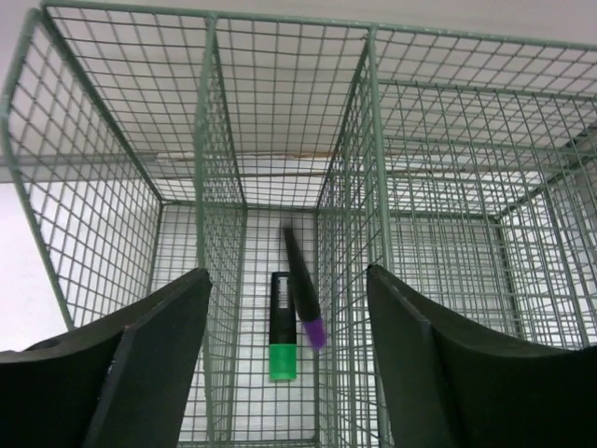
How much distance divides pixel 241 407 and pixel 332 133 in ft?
0.995

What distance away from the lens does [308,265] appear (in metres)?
0.405

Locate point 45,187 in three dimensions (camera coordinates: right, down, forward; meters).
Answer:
(-0.291, -0.045, 0.416)

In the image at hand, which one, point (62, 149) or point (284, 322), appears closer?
point (284, 322)

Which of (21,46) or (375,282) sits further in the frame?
(21,46)

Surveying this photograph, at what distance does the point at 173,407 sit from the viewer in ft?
0.346

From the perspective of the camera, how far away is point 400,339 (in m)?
0.097

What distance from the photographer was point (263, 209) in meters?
0.424

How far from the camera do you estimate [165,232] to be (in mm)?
404

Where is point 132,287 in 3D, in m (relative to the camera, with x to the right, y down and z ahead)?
(-0.172, 0.062, 0.378)

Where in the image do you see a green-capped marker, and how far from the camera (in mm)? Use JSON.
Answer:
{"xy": [284, 327], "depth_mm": 364}

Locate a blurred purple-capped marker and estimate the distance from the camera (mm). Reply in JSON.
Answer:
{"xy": [304, 301], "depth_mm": 376}

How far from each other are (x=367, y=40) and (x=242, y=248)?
248mm

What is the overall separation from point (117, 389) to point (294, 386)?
1.025ft

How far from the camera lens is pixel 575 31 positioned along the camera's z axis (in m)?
0.316

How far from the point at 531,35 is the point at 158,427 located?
1.284 feet

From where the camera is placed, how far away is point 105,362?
0.070 metres

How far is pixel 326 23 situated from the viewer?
196mm

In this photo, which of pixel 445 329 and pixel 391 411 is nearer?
pixel 445 329
